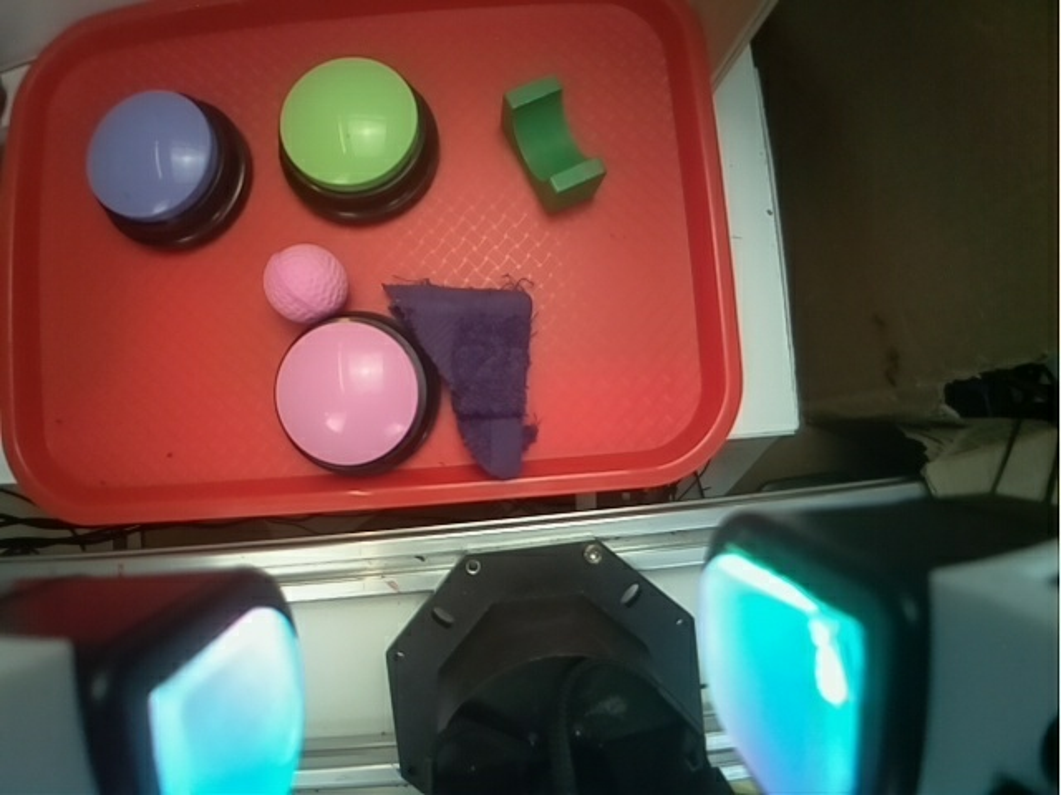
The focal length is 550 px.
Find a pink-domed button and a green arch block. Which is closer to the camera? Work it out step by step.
Pink-domed button: at (350, 391), depth ≈ 26.7 cm
Green arch block: at (551, 143), depth ≈ 29.8 cm
Comparison: 26.7 < 29.8
Answer: pink-domed button
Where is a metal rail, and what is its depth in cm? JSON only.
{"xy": [416, 547], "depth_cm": 28.6}
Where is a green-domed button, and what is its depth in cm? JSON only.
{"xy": [353, 133], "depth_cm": 27.6}
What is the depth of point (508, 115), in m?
0.297
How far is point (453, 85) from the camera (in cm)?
30.9
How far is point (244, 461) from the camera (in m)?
0.298
